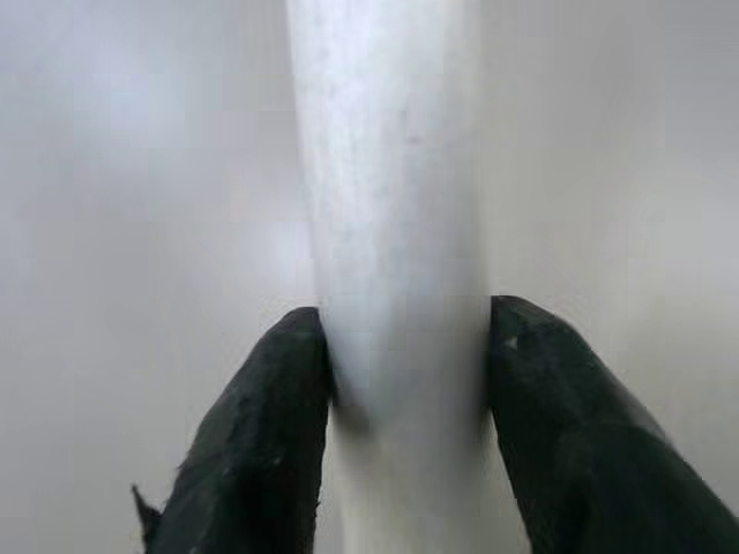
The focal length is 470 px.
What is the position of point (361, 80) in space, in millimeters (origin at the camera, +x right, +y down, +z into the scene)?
(-2, -30, 71)

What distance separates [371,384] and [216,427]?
0.086 ft

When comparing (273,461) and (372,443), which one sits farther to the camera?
(372,443)

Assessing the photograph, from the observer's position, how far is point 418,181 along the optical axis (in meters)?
0.073

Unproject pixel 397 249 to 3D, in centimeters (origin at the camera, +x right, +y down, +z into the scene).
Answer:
(0.4, -0.4, 7.3)

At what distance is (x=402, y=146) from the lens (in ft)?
0.236

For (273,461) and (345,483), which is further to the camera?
(345,483)

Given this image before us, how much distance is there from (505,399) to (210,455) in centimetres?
4.7

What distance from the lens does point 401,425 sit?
0.081 metres

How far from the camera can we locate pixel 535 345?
0.074 metres

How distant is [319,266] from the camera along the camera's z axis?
8.3cm

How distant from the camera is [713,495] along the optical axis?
0.058m

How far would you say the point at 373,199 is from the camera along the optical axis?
7.3cm

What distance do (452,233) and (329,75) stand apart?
3.2 centimetres

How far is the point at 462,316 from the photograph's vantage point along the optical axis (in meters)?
0.079

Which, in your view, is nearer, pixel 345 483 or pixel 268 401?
pixel 268 401

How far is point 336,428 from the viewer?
0.091m

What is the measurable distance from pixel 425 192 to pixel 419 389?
0.032 meters

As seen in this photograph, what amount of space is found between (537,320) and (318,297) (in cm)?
3.9

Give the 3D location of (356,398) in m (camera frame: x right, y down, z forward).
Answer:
(-0.003, 0.022, 0.083)
